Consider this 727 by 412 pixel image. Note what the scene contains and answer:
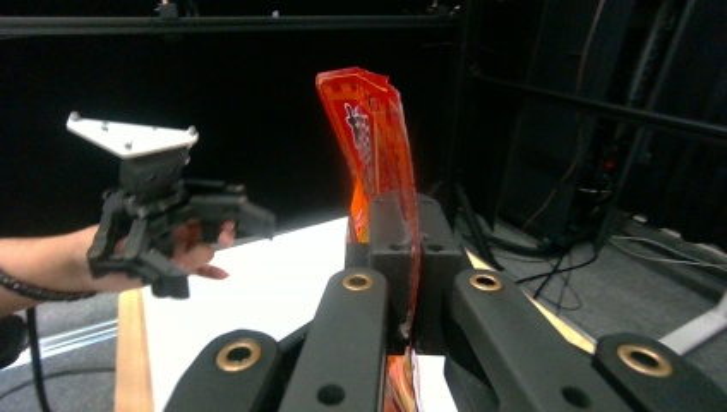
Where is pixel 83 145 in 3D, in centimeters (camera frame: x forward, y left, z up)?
(104.4, 78.9, 17.0)

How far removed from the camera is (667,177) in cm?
184.0

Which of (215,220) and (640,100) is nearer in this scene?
(215,220)

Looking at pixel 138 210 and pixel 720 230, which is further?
pixel 720 230

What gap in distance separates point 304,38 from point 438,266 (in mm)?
1294

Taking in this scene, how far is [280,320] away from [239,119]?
87.1 centimetres

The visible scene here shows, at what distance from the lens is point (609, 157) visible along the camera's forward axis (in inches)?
72.09

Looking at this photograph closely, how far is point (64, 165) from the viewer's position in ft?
3.448

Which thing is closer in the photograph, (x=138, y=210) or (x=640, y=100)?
(x=138, y=210)

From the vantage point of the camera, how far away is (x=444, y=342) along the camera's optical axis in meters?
0.083

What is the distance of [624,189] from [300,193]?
4.211 feet

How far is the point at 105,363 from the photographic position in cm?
120.3

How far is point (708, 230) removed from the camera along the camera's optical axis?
5.775 feet

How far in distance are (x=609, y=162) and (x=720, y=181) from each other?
43.6 centimetres

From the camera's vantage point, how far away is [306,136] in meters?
1.373

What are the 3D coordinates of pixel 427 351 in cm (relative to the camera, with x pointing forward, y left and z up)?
(8.5, -1.5, -3.3)

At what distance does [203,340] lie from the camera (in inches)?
19.82

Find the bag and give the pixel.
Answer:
[378, 145]
